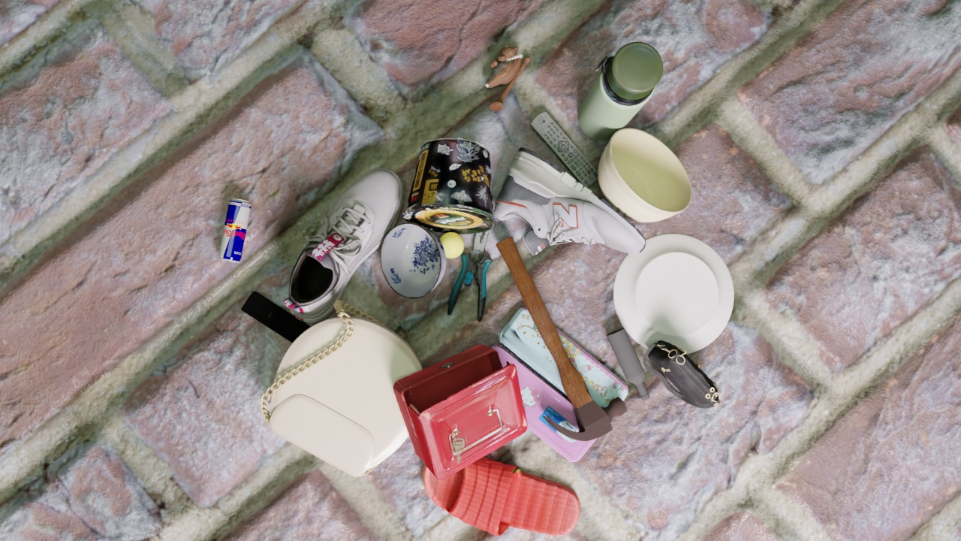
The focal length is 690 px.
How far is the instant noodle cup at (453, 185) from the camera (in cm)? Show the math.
Edges: (448, 138), (448, 231)
Actual size parallel to the image plane ~ 13.7 cm
Size in the image = 231 - 138 = 93 px
Distance from the camera = focal length * actual size / size in the image = 690 * 13.7 / 93 = 101.6 cm
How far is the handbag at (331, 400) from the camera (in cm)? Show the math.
Edges: (384, 326), (313, 455)
Actual size parallel to the image plane ~ 21.3 cm
Size in the image = sqrt((384 - 313)**2 + (455 - 326)**2) = 147 px
Distance from the camera = focal length * actual size / size in the image = 690 * 21.3 / 147 = 100.0 cm
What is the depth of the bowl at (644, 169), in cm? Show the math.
Edges: (643, 131), (643, 222)
Actual size parallel to the image plane ~ 13.7 cm
Size in the image = 222 - 131 = 91 px
Distance from the camera = focal length * actual size / size in the image = 690 * 13.7 / 91 = 103.9 cm
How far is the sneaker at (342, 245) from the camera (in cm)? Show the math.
Edges: (394, 172), (293, 314)
Actual size parallel to the image plane ~ 25.2 cm
Size in the image = sqrt((394 - 293)**2 + (314 - 172)**2) = 174 px
Distance from the camera = focal length * actual size / size in the image = 690 * 25.2 / 174 = 99.9 cm
